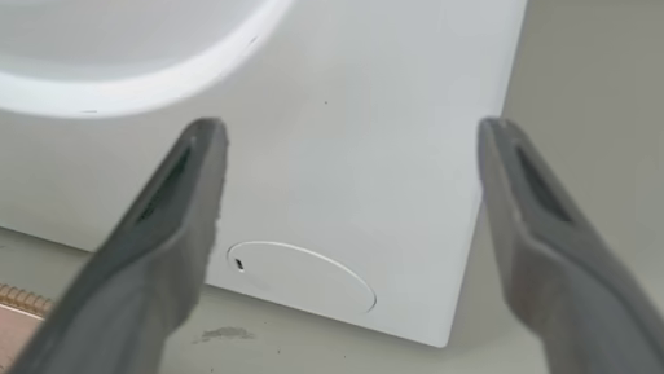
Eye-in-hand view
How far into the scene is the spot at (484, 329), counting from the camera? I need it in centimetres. 54.9 centimetres
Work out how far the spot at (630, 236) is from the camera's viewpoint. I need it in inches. 23.2 inches
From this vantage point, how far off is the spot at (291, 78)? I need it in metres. 0.297 metres
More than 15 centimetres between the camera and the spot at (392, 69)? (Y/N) Y
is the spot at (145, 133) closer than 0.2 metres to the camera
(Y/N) N
